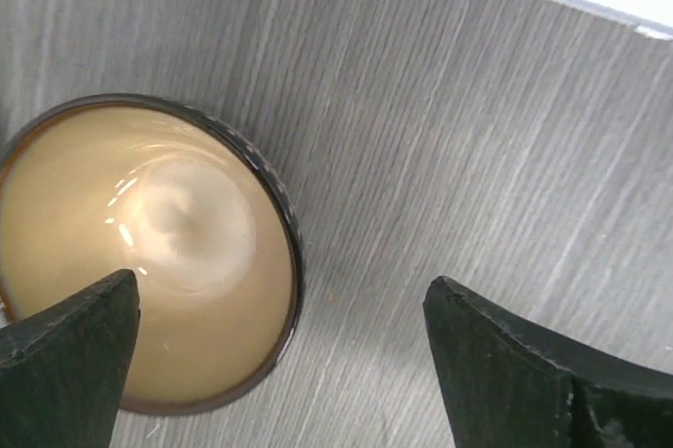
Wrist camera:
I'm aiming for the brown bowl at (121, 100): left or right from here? left
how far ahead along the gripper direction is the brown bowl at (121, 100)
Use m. about 0.045 meters
